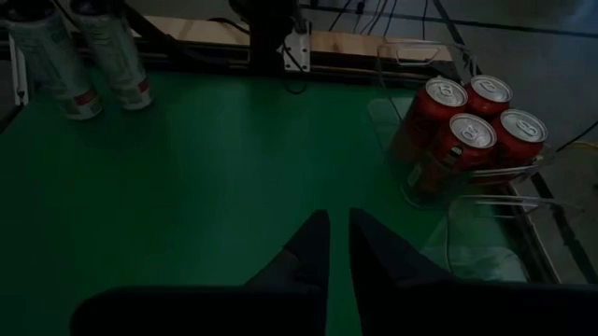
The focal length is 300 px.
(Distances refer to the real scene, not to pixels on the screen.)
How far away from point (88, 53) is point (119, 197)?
32.5cm

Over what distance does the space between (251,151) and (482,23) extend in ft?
9.843

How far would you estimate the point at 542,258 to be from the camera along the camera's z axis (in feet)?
1.252

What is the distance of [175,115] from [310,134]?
0.725 ft

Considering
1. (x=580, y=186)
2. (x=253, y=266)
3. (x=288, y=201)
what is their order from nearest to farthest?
(x=253, y=266) → (x=288, y=201) → (x=580, y=186)

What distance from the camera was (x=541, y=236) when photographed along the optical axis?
39.6cm

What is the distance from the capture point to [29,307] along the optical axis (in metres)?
0.309

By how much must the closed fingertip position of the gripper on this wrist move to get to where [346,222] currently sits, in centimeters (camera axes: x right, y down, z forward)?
(4.9, 5.2, 29.5)

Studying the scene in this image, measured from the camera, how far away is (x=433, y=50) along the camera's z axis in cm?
65.2

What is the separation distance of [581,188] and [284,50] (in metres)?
1.838

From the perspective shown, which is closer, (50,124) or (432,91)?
(432,91)

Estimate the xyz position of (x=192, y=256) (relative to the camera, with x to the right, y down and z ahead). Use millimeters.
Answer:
(-128, 102, 357)

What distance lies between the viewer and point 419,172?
40.1 cm

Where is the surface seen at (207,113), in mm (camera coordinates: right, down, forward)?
(-153, -92, 499)

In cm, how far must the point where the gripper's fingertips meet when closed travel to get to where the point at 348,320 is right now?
27.0

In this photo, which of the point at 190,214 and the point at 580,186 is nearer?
the point at 190,214

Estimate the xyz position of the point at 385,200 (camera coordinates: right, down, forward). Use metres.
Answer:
(0.120, 0.044, 0.431)

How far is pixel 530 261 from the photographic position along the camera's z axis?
0.387 meters

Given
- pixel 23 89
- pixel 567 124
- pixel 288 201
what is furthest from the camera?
pixel 567 124

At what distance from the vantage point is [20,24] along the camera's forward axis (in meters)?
0.342

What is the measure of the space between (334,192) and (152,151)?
269mm

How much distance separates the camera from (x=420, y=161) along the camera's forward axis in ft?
1.298

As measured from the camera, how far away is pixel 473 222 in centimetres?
42.3

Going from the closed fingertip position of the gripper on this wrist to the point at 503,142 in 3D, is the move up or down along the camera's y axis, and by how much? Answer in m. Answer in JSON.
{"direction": "up", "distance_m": 0.050}

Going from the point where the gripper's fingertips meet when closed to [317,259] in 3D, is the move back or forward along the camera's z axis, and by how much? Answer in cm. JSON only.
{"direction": "back", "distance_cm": 4.1}

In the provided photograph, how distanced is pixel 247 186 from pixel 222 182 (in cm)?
3.4
